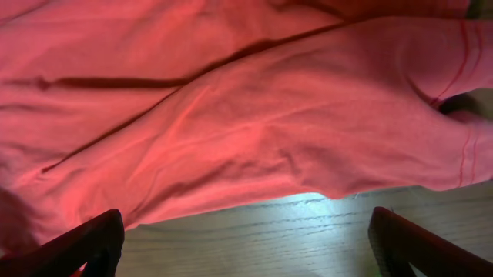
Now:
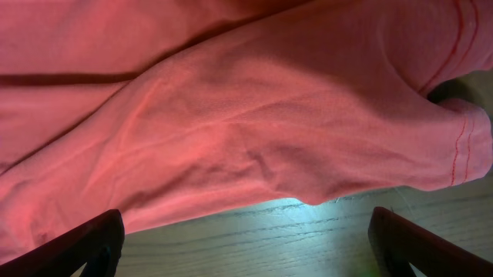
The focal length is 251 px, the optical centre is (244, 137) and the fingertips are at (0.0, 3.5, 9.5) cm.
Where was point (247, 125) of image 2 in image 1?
[281, 127]
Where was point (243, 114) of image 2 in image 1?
[278, 118]
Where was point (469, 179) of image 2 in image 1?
[475, 182]
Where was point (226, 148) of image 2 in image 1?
[260, 147]
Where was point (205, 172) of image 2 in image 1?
[239, 167]
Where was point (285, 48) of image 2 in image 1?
[319, 64]
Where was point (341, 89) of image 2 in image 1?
[364, 100]
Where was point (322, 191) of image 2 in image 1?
[343, 188]
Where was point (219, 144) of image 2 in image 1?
[254, 143]
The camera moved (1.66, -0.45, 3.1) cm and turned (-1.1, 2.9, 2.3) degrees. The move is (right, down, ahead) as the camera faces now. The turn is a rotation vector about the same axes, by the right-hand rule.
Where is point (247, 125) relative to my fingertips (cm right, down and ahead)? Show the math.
Match in image 1: (281, 127)
Lens distortion: small
Without the rotation = (281, 127) rotated by (1.1, -2.9, -2.3) degrees = (268, 121)
Parallax in x = 268 - 247 = 21 px
Pixels from centre = 268 - 244 = 24 px
Depth = (focal length * move right - pixels from centre * move ahead) / parallax = (251 * 1.66 - 24 * 3.1) / 21 = (416.66 - 74.4) / 21 = 342.26 / 21 = 16.3 cm
Right of the camera = (x - centre x) * depth / focal length = (247 - 244) * 16.3 / 251 = 0.2 cm
Down from the camera = (y - centre y) * depth / focal length = (125 - 137) * 16.3 / 251 = -0.8 cm
Offset = (right, down, depth) - fingertips = (0.2, -0.8, 16.3) - (0.0, 3.5, 9.5) = (0.2, -4.3, 6.8) cm
If I closed now, would that point be between the fingertips? no
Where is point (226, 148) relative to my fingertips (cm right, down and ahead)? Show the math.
Match in image 1: (260, 147)
Lens distortion: small
Without the rotation = (260, 147) rotated by (1.1, -2.9, -2.3) degrees = (248, 142)
Parallax in x = 248 - 226 = 22 px
Pixels from centre = 248 - 244 = 4 px
Depth = (focal length * move right - pixels from centre * move ahead) / parallax = (251 * 1.66 - 4 * 3.1) / 22 = (416.66 - 12.4) / 22 = 404.26 / 22 = 18.4 cm
Right of the camera = (x - centre x) * depth / focal length = (226 - 244) * 18.4 / 251 = -1.3 cm
Down from the camera = (y - centre y) * depth / focal length = (148 - 137) * 18.4 / 251 = 0.8 cm
Offset = (right, down, depth) - fingertips = (-1.3, 0.8, 18.4) - (0.0, 3.5, 9.5) = (-1.3, -2.7, 8.9) cm
If I closed now, would that point be between the fingertips? no
